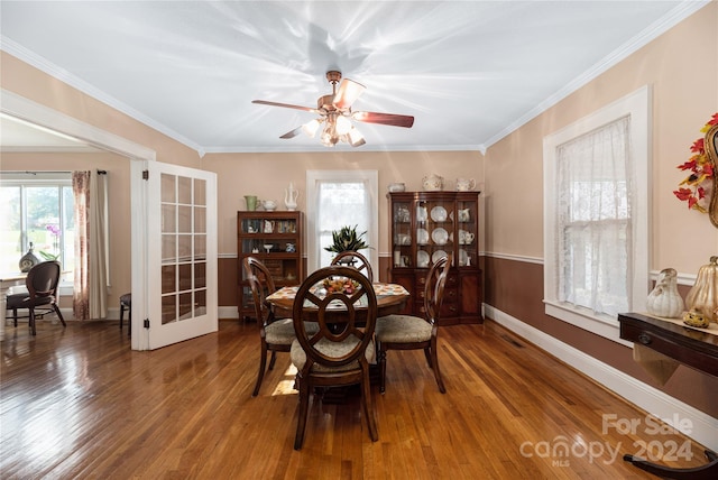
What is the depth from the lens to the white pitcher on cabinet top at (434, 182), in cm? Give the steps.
Opposite edges: (422, 182), (444, 182)
True span across the line of sight ≈ 30.3 cm
Span in pixels = 444 - 422 = 22 px
Focal length ≈ 340 px
Distance = focal length · true span / span in pixels = 340 · 30.3 / 22 = 468.3 cm
